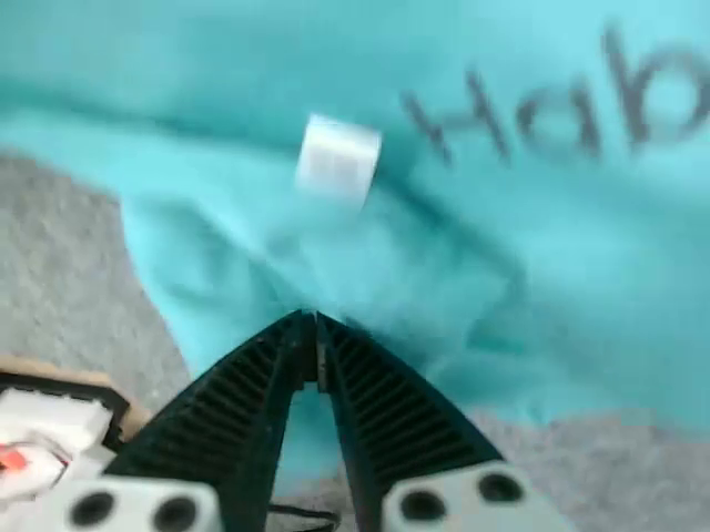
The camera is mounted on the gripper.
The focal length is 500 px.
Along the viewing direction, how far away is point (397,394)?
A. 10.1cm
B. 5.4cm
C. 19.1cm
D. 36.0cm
A
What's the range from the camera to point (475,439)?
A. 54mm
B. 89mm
B
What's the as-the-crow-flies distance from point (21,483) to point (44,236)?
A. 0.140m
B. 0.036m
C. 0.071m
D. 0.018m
A
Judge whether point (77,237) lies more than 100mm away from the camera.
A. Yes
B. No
A
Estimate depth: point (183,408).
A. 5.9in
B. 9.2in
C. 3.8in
C
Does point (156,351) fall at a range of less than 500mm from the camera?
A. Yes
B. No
A
